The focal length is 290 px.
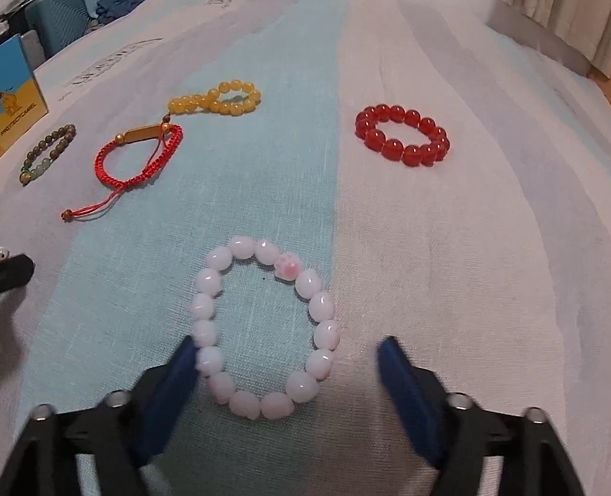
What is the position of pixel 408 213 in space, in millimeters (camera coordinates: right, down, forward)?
(56, -19, 153)

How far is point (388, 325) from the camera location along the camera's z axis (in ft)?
0.388

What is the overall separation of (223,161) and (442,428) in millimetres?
169

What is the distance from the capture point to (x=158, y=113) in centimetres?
19.9

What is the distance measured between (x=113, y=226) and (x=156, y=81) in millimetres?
206

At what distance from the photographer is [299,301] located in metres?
0.122

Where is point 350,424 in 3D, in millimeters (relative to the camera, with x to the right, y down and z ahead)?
(18, 66, 95)

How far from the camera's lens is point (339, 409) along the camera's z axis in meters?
0.098

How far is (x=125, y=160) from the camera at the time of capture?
16.2 centimetres

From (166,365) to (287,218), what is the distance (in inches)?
3.52

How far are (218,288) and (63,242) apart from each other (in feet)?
0.345

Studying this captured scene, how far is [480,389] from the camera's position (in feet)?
0.337

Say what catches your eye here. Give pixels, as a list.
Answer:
- white bead bracelet [266, 326]
- red bead bracelet [402, 135]

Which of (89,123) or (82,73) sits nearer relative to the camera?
(89,123)

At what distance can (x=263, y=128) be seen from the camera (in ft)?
0.615

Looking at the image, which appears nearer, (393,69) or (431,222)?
(431,222)

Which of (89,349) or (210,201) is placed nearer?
(89,349)

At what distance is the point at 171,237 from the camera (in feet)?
0.441
